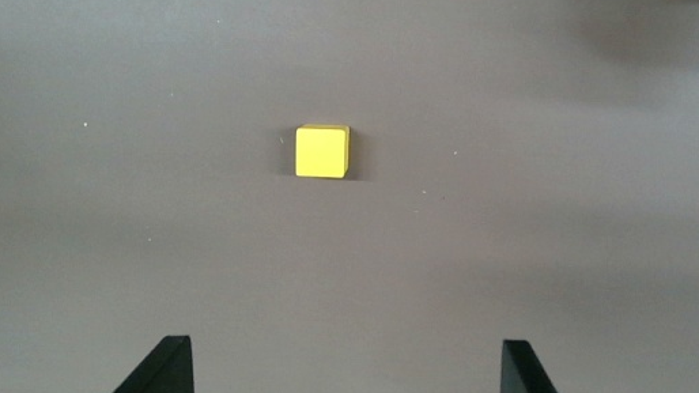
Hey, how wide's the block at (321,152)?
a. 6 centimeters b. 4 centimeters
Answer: a. 6 centimeters
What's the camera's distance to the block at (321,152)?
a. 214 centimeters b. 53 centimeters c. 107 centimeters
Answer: b. 53 centimeters
